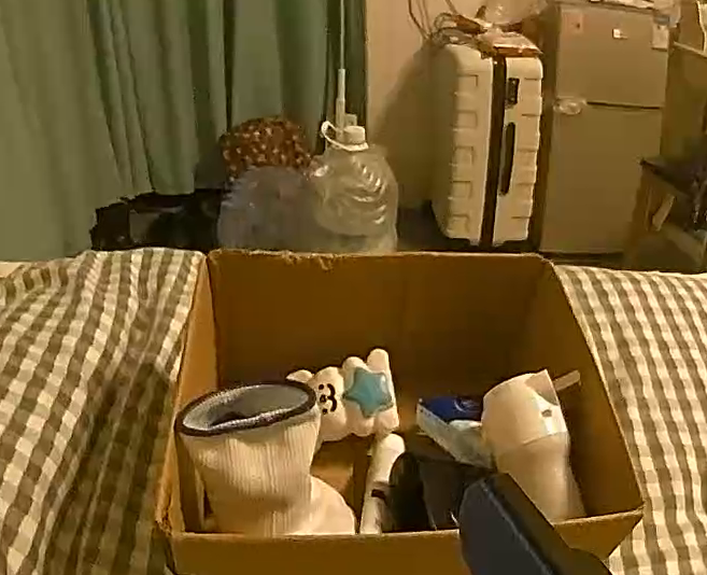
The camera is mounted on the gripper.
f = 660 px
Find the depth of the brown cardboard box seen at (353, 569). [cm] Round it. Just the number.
26
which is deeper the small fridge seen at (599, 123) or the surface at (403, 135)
surface at (403, 135)
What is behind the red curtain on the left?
The curtain on the left is green, not red, and what's behind it can't be seen.
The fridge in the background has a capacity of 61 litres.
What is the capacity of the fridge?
61 litres.
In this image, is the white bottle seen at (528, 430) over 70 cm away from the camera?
No
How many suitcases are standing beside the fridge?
Just one.
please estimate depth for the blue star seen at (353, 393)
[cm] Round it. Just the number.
39
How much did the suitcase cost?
I can't tell what the suitcase cost from a photo.
